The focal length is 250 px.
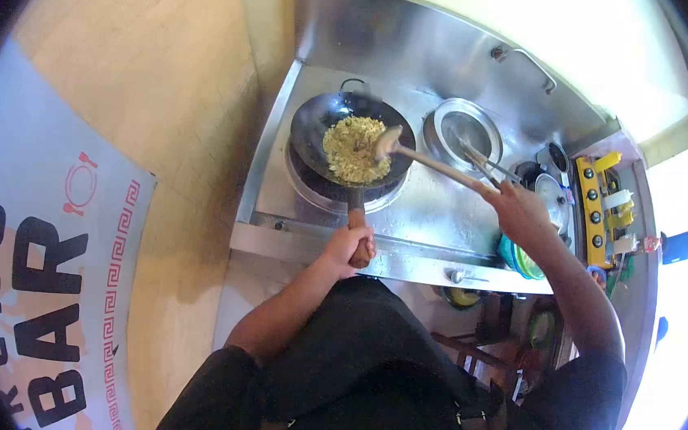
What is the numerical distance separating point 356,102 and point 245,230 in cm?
52.9

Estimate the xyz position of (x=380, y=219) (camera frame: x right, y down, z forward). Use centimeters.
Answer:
(11.2, 1.4, 76.5)

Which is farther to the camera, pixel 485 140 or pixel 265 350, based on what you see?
pixel 485 140

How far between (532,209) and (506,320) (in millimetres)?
1313

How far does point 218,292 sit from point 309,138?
985mm

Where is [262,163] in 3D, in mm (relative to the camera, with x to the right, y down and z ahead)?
(-255, -162, 752)

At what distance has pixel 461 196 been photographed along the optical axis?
31.10 inches

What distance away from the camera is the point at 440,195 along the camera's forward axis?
789 millimetres

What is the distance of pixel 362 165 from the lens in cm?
68.9

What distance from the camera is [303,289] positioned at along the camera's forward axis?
41.5 cm

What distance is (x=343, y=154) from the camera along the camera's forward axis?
73.7 centimetres

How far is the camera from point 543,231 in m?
0.271

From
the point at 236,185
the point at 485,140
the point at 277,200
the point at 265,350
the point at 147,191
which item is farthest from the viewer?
the point at 236,185

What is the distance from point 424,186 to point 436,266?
259mm

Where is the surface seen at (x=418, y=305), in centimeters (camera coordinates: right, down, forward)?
(45.9, 55.2, 143.1)

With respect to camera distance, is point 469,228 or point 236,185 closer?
point 469,228

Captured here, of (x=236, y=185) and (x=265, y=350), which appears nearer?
(x=265, y=350)

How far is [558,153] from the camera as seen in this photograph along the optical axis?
867 mm

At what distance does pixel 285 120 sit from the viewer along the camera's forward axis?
791mm

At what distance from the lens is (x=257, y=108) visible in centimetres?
121.4

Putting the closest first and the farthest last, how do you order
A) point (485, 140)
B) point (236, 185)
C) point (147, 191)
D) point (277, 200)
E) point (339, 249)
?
point (339, 249) < point (147, 191) < point (277, 200) < point (485, 140) < point (236, 185)

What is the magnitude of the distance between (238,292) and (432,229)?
869 millimetres

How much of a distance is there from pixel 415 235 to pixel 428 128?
0.392m
